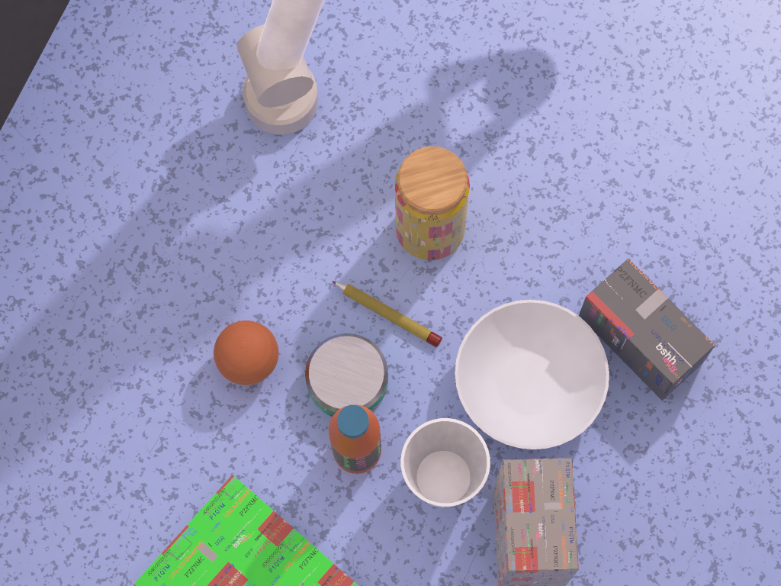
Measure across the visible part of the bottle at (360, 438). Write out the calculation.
Physical size ≈ 4.8 cm
Opposite edges: (330, 442), (379, 436)
Size in the image = √((379 - 330)² + (442 - 436)²) = 49 px
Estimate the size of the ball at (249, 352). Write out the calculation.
Physical size ≈ 6.6 cm
Opposite edges: (213, 352), (278, 352)
Size in the image = 278 - 213 = 65 px
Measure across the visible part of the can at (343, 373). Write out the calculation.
Physical size ≈ 8.4 cm
Opposite edges: (305, 379), (387, 368)
Size in the image = √((387 - 305)² + (379 - 368)²) = 83 px
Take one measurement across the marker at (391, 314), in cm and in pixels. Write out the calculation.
Physical size ≈ 13.1 cm
Opposite edges: (332, 281), (440, 342)
Size in the image = √((440 - 332)² + (342 - 281)²) = 124 px
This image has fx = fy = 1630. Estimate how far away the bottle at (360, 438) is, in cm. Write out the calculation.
Distance from the camera = focal length × physical size / size in the image = 1630 × 4.8 / 49 = 159.7 cm
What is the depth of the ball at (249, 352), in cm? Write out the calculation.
Distance from the camera = focal length × physical size / size in the image = 1630 × 6.6 / 65 = 165.5 cm
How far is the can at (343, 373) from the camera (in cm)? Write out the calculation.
Distance from the camera = focal length × physical size / size in the image = 1630 × 8.4 / 83 = 165.0 cm
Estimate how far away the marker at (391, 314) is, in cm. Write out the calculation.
Distance from the camera = focal length × physical size / size in the image = 1630 × 13.1 / 124 = 172.2 cm
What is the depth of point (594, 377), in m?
1.67
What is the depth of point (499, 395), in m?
1.69
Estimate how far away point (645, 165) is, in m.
1.77
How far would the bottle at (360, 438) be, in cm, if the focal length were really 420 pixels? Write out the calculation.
Distance from the camera = focal length × physical size / size in the image = 420 × 4.8 / 49 = 41.1 cm
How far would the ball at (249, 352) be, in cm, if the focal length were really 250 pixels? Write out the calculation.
Distance from the camera = focal length × physical size / size in the image = 250 × 6.6 / 65 = 25.4 cm
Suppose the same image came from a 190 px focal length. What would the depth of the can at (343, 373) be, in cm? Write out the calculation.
Distance from the camera = focal length × physical size / size in the image = 190 × 8.4 / 83 = 19.2 cm
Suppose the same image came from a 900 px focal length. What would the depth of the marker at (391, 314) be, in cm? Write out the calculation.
Distance from the camera = focal length × physical size / size in the image = 900 × 13.1 / 124 = 95.1 cm
